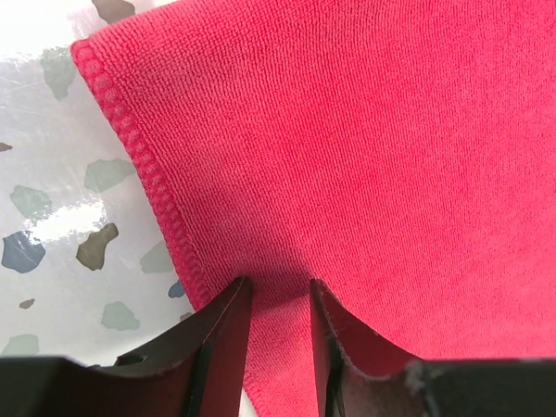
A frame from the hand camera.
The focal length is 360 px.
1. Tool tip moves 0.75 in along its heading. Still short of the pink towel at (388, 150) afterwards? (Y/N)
Y
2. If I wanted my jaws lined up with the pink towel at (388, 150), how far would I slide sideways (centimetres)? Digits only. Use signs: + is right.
+4.4
